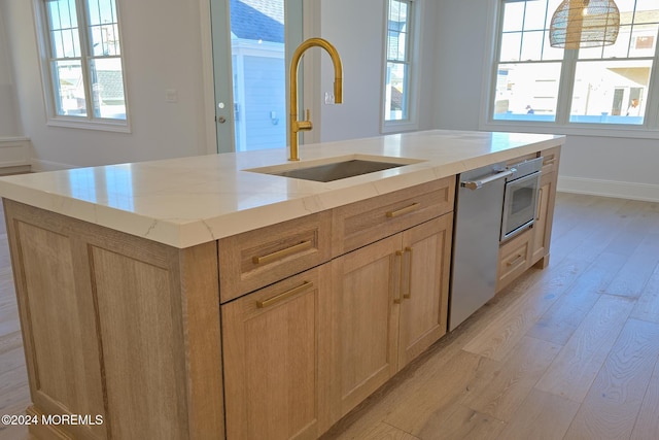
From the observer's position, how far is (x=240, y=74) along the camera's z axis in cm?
486

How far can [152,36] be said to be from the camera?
494 centimetres

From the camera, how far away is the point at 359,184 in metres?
1.52

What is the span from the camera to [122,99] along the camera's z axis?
567 centimetres

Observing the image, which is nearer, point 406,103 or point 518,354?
point 518,354

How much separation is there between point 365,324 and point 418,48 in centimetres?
550

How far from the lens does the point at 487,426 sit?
1771mm

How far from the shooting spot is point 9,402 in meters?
1.87

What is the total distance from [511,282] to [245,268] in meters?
2.29

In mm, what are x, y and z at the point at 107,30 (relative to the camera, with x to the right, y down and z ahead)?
(-2521, -2153, 5625)

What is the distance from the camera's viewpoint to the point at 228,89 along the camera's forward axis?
461cm

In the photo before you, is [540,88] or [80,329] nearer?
[80,329]

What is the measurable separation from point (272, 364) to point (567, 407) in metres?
1.23

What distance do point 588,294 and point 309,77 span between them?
3121 millimetres

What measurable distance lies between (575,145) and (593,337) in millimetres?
4157

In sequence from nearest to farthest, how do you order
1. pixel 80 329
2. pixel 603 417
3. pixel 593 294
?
pixel 80 329 < pixel 603 417 < pixel 593 294

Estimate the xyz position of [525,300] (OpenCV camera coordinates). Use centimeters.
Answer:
(114, 47, 288)

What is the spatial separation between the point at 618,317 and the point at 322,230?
203 centimetres

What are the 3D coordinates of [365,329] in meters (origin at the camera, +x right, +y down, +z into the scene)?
(0.12, 0.38, 1.71)

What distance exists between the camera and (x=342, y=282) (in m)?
1.54

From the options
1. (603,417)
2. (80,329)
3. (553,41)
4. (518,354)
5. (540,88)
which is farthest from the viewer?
(540,88)

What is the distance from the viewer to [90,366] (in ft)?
4.63
